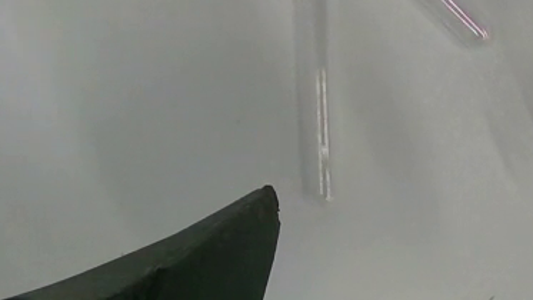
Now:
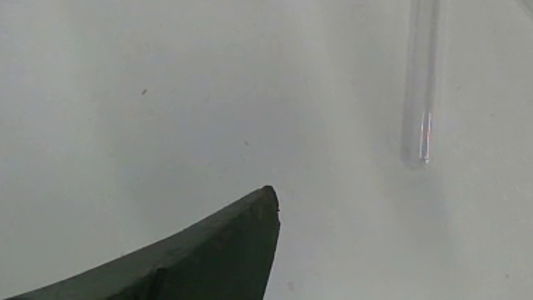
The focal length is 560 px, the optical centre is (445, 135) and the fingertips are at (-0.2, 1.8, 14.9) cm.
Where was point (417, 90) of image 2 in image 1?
[311, 120]
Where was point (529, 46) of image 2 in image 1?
[432, 54]
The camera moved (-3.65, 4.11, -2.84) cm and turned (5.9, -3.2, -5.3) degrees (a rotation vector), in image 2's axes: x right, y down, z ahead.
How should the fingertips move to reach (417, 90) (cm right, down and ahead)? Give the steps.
Match in image 1: (311, 120)
Lens distortion: small
Without the rotation = (311, 120) rotated by (-5.9, 3.2, 5.3) degrees = (343, 167)
Shift in y = 167 - 90 = 77 px
Pixels from centre = 167 - 135 = 32 px
Depth = (focal length * move down - pixels from centre * move ahead) / shift = (560 * 4.11 - 32 * (-2.84)) / 77 = (2301.6 - (-90.88)) / 77 = 2392.48 / 77 = 31.1 cm
Right of the camera = (x - centre x) * depth / focal length = (417 - 445) * 31.1 / 560 = -1.6 cm
Down from the camera = (y - centre y) * depth / focal length = (90 - 135) * 31.1 / 560 = -2.5 cm
Offset = (right, down, depth) - fingertips = (-1.6, -2.5, 31.1) - (-0.2, 1.8, 14.9) = (-1.4, -4.3, 16.2) cm
If I closed now, would that point be between the fingertips? no
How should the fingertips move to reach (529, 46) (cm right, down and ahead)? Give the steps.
Match in image 1: (432, 54)
Lens distortion: small
Without the rotation = (432, 54) rotated by (-5.9, 3.2, 5.3) degrees = (468, 113)
Shift in y = 113 - 46 = 67 px
Pixels from centre = 113 - 135 = -22 px
Depth = (focal length * move down - pixels from centre * move ahead) / shift = (560 * 4.11 - (-22) * (-2.84)) / 67 = (2301.6 - 62.48) / 67 = 2239.12 / 67 = 33.4 cm
Right of the camera = (x - centre x) * depth / focal length = (529 - 445) * 33.4 / 560 = 5.0 cm
Down from the camera = (y - centre y) * depth / focal length = (46 - 135) * 33.4 / 560 = -5.3 cm
Offset = (right, down, depth) - fingertips = (5.0, -5.3, 33.4) - (-0.2, 1.8, 14.9) = (5.2, -7.1, 18.5) cm
If I closed now, would that point be between the fingertips? no
